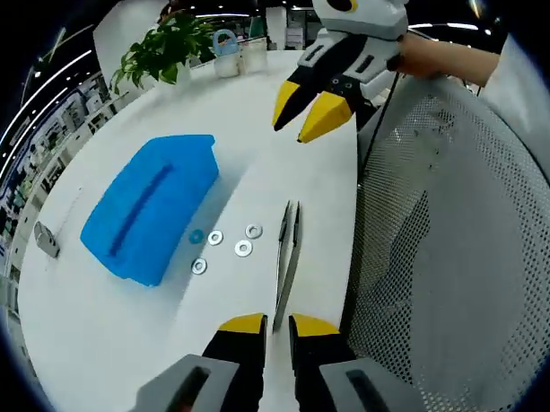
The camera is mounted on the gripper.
Measured point to point, point 292,159 and the tweezers located at 291,271 are 5.5 inches apart.
The range from the camera to point 397,217 is 6.3 inches.
Point 307,260 is at a depth of 6.0 inches.
Point 258,157 has a depth from the camera of 9.4 inches.
Of the two, the tweezers located at 291,271 and point 292,159, the farther is point 292,159.
